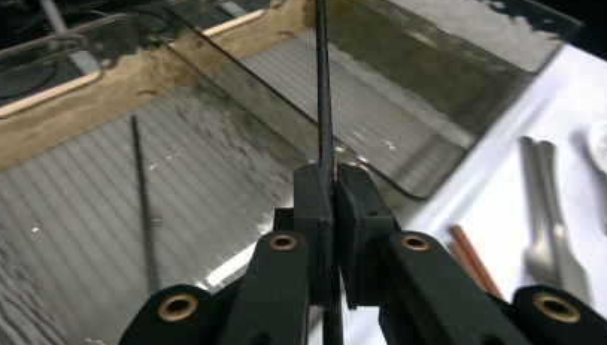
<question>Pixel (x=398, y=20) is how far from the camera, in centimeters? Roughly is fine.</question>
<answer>31 centimeters.</answer>
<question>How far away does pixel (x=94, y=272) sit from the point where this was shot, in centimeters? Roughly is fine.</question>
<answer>21 centimeters.</answer>
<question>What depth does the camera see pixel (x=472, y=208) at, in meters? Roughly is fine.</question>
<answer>0.28 meters.</answer>
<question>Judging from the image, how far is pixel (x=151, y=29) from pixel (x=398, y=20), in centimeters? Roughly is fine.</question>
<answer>22 centimeters.</answer>
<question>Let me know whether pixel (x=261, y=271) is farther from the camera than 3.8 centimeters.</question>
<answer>Yes.</answer>
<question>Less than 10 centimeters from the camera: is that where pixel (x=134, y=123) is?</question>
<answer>No.</answer>
